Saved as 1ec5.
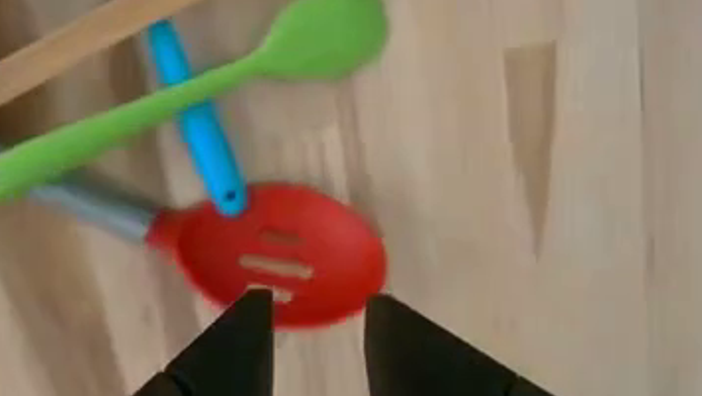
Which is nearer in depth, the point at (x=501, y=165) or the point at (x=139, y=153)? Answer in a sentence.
Comparing the point at (x=501, y=165) with the point at (x=139, y=153), the nearer to the camera is the point at (x=139, y=153).
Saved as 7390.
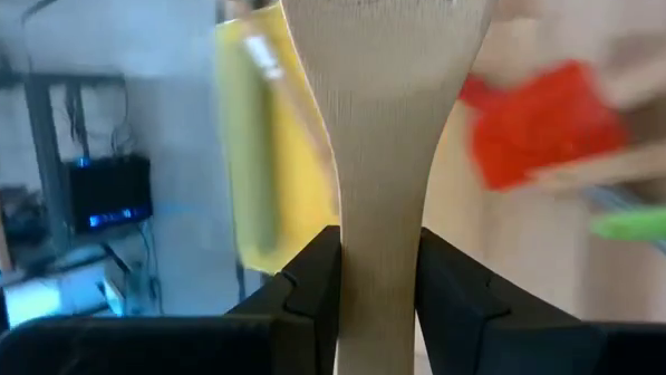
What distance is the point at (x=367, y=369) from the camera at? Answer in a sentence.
Along the camera's viewing axis, the point at (x=367, y=369) is 90 millimeters out.
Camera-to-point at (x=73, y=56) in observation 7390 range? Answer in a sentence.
The camera sees the point at (x=73, y=56) in observation 7390 at a depth of 3042 millimeters.
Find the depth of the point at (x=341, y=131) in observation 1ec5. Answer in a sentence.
Judging by eye, the point at (x=341, y=131) in observation 1ec5 is 325 millimeters from the camera.
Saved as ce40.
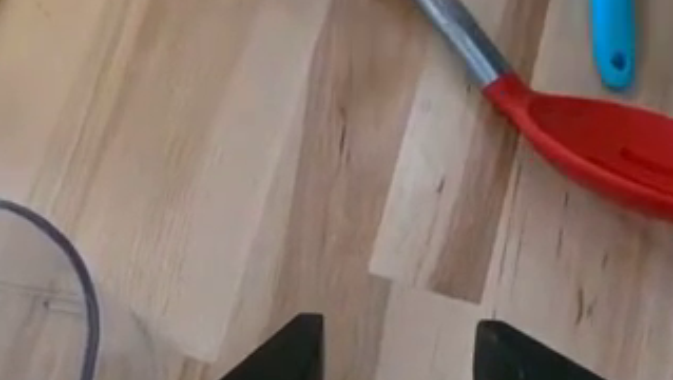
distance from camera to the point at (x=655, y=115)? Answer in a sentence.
The camera sees the point at (x=655, y=115) at a depth of 272 millimeters.
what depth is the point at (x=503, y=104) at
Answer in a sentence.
In camera coordinates, the point at (x=503, y=104) has a depth of 265 millimeters.
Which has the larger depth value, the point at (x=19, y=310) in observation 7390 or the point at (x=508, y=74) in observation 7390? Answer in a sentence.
Of the point at (x=19, y=310) in observation 7390 and the point at (x=508, y=74) in observation 7390, the camera is farther from the point at (x=19, y=310) in observation 7390.
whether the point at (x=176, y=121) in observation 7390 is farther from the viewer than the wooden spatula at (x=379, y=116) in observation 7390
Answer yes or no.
Yes
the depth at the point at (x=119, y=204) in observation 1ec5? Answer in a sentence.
The point at (x=119, y=204) in observation 1ec5 sits 282 millimeters from the camera.
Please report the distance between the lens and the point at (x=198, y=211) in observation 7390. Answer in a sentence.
Judging by eye, the point at (x=198, y=211) in observation 7390 is 2241 millimeters from the camera.
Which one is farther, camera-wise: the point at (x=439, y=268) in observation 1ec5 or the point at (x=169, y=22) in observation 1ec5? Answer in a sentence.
Comparing the point at (x=169, y=22) in observation 1ec5 and the point at (x=439, y=268) in observation 1ec5, the more distant object is the point at (x=439, y=268) in observation 1ec5.
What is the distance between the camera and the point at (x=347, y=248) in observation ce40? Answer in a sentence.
From the lens, the point at (x=347, y=248) in observation ce40 is about 262 millimeters away.
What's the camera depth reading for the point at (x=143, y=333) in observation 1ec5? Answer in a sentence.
The z-distance from the camera to the point at (x=143, y=333) in observation 1ec5 is 308 millimeters.
